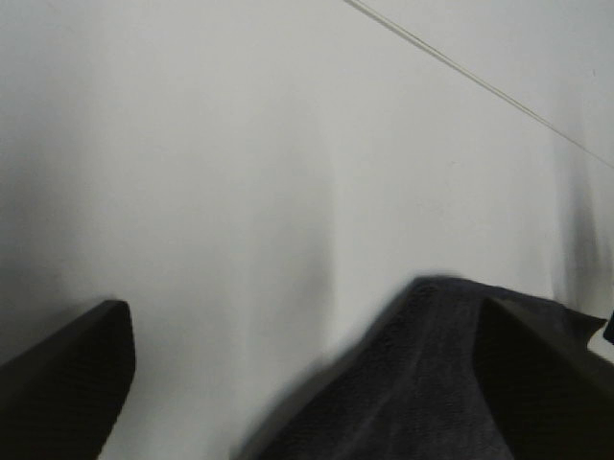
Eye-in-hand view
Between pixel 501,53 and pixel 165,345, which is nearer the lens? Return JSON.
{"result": "pixel 165,345"}
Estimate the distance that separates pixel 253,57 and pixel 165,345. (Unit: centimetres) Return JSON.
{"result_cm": 11}
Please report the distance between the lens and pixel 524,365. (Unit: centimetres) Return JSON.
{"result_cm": 10}
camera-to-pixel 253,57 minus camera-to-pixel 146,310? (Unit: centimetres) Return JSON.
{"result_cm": 4}
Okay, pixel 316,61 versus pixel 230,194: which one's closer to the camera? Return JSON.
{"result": "pixel 230,194"}
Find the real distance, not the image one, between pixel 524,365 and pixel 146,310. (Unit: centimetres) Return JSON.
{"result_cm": 10}
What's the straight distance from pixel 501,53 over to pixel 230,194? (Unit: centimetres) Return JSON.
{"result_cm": 26}
